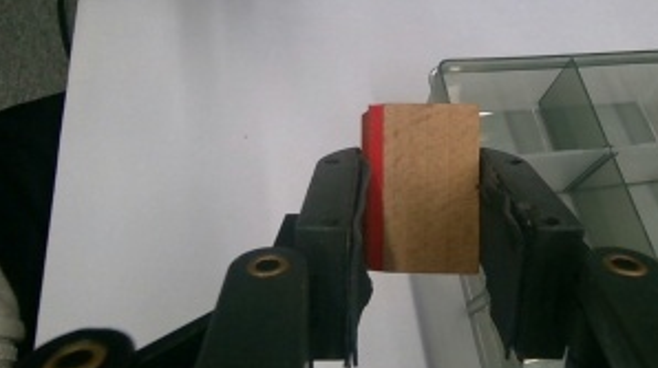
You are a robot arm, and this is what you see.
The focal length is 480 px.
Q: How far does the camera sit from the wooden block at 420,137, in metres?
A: Roughly 0.083m.
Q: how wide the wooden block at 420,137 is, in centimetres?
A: 1.8cm wide.
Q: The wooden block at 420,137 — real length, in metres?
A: 0.029m end to end.
